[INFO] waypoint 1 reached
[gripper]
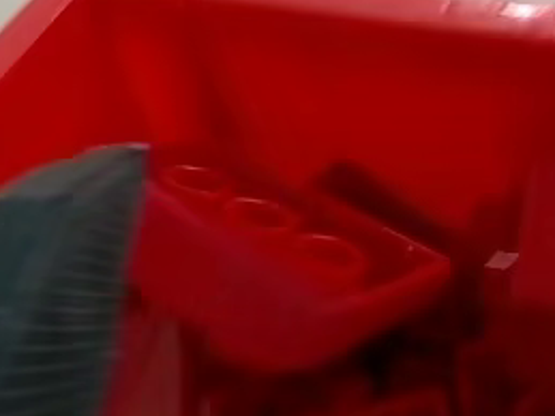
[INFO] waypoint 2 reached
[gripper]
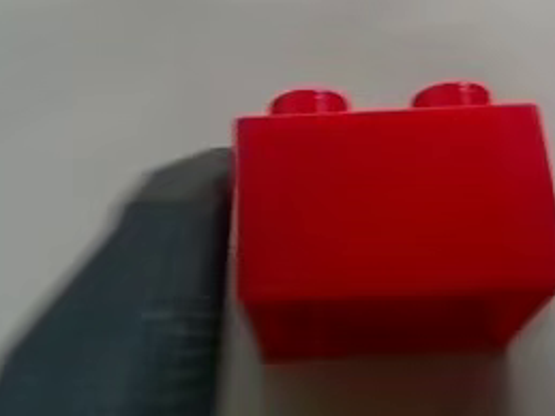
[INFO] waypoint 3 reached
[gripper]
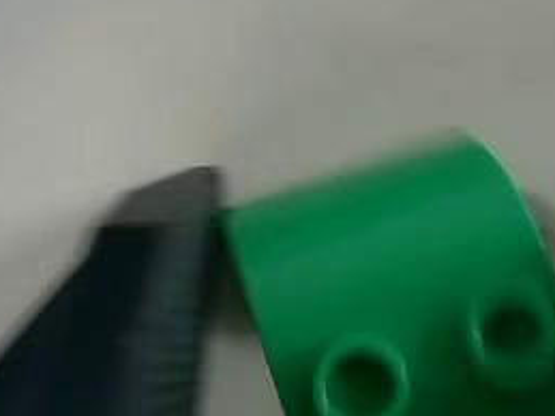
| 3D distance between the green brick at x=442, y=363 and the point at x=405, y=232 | 0.013 m |
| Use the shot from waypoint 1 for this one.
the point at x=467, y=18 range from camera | 0.165 m |
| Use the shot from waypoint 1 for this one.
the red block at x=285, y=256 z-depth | 0.163 m |
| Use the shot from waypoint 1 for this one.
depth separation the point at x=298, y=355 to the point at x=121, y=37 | 0.053 m |
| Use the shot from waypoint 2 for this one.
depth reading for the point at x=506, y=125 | 0.092 m |
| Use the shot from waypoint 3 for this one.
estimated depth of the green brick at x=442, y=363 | 0.084 m |
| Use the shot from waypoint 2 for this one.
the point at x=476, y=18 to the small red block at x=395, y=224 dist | 0.044 m |
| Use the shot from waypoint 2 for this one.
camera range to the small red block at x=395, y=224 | 0.090 m |
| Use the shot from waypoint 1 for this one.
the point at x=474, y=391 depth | 0.158 m |
